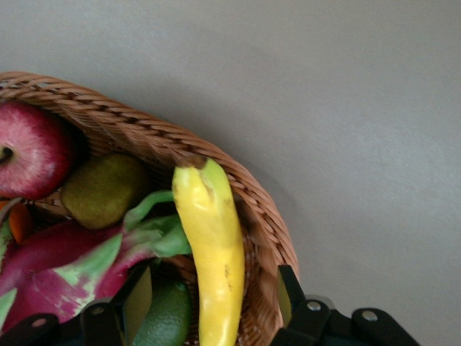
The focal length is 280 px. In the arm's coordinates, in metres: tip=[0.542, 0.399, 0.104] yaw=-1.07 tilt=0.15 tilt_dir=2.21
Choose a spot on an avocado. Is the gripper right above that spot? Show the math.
Avocado: at (162, 317)
Going straight down, the gripper lands at: (222, 256)
Offset right in the picture: about -0.052 m
Offset up in the picture: about -0.060 m
Picture right, in the arm's axes = (cos(yaw), sin(yaw)) = (cos(-1.07), sin(-1.07)) = (0.480, -0.877)
Picture up, in the arm's axes = (-sin(yaw), cos(yaw)) = (0.877, 0.480)
Move = offset right * picture right + offset up * picture up = -0.052 * (0.480, -0.877) + (-0.060) * (0.877, 0.480) = (-0.078, 0.017) m
New position = tip + move = (0.542, 0.399) + (-0.078, 0.017) = (0.464, 0.416) m
Length of the move = sqrt((-0.078)^2 + 0.017^2) = 0.080 m
Lined up (within 0.02 m)? 0.080 >= 0.02, so no
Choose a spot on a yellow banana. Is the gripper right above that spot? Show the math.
Yellow banana: at (212, 246)
Going straight down, the gripper lands at: (222, 256)
Offset right in the picture: about -0.005 m
Offset up in the picture: about 0.009 m
Picture right, in the arm's axes = (cos(yaw), sin(yaw)) = (cos(-1.07), sin(-1.07)) = (0.480, -0.877)
Picture up, in the arm's axes = (-sin(yaw), cos(yaw)) = (0.877, 0.480)
Move = offset right * picture right + offset up * picture up = -0.005 * (0.480, -0.877) + 0.009 * (0.877, 0.480) = (0.005, 0.009) m
New position = tip + move = (0.542, 0.399) + (0.005, 0.009) = (0.547, 0.408) m
Length of the move = sqrt(0.005^2 + 0.009^2) = 0.010 m
Lined up (within 0.02 m)? 0.010 < 0.02, so yes
